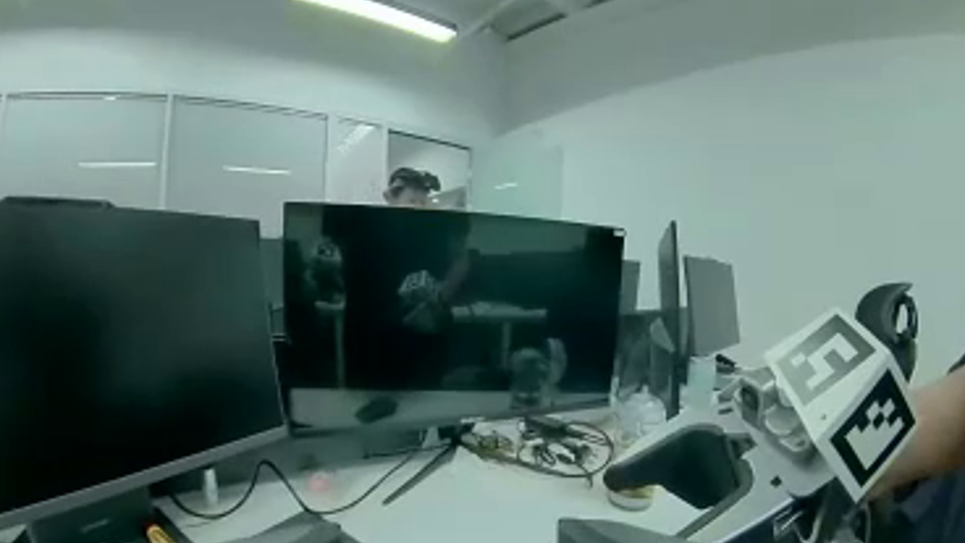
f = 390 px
[request] If I'm looking through this camera, how far away is the black monitor @ 418,316 in cm? A rough figure will do.
[reply] Estimated at 63 centimetres.
[request] I'm about to grab the black monitor @ 418,316. How wide is it in cm? A rough figure will do.
[reply] About 35 centimetres, judging by the image.
